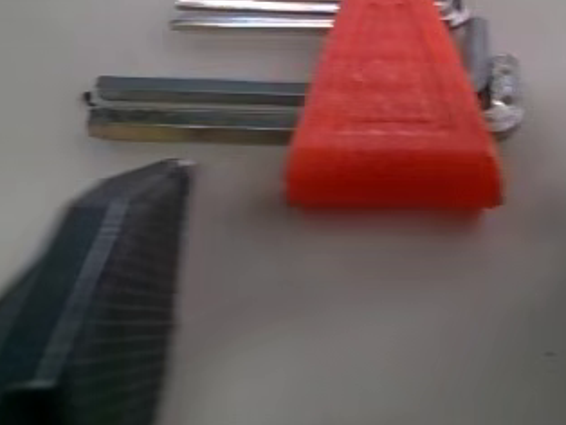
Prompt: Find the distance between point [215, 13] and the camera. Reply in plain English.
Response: The z-distance from the camera to point [215, 13] is 128mm.

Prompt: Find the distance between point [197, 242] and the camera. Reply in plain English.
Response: The z-distance from the camera to point [197, 242] is 103mm.

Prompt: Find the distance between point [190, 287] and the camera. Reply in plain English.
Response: The z-distance from the camera to point [190, 287] is 99mm.

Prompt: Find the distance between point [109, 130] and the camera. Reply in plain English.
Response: The z-distance from the camera to point [109, 130] is 113mm.

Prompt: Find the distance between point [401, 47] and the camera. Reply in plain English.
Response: The z-distance from the camera to point [401, 47] is 105mm.

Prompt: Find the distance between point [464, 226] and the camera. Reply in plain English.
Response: The z-distance from the camera to point [464, 226] is 104mm.

